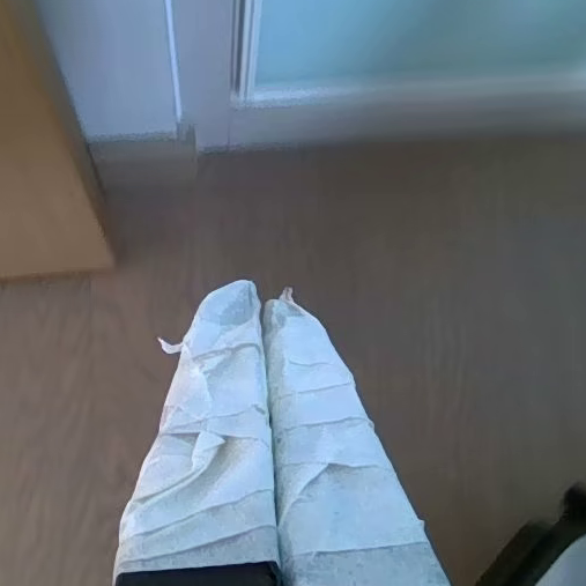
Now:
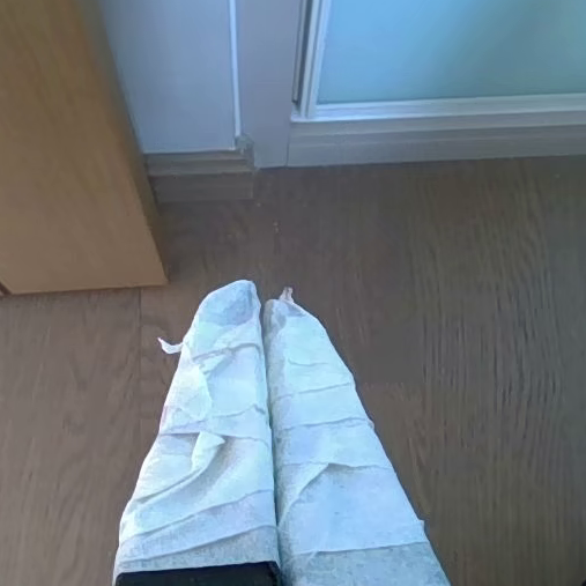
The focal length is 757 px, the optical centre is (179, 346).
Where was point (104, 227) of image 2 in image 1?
[51, 215]
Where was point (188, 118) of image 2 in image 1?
[130, 104]
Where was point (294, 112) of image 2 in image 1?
[233, 93]
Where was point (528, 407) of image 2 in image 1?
[465, 373]
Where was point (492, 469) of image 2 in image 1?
[433, 434]
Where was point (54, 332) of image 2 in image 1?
[6, 318]
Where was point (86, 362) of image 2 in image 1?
[39, 347]
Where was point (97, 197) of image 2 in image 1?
[43, 187]
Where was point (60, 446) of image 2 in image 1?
[17, 431]
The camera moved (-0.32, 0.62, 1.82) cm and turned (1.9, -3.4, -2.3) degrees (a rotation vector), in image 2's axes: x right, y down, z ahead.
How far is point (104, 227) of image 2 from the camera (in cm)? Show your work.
Match in image 1: (51, 215)
Lens distortion: small
Without the rotation = (51, 215) rotated by (-1.9, 3.4, 2.3) degrees = (102, 238)
Shift in y = 238 - 227 = 11 px
Pixels from centre = 238 - 346 = -108 px
Depth = (focal length * move down - pixels from centre * move ahead) / shift = (757 * 0.62 - (-108) * 1.82) / 11 = (469.34 - (-196.56)) / 11 = 665.9 / 11 = 60.5 cm
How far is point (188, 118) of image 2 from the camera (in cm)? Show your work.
Match in image 1: (130, 104)
Lens distortion: small
Without the rotation = (130, 104) rotated by (-1.9, 3.4, 2.3) degrees = (184, 131)
Shift in y = 131 - 118 = 13 px
Pixels from centre = 131 - 346 = -215 px
Depth = (focal length * move down - pixels from centre * move ahead) / shift = (757 * 0.62 - (-215) * 1.82) / 13 = (469.34 - (-391.3)) / 13 = 860.64 / 13 = 66.2 cm
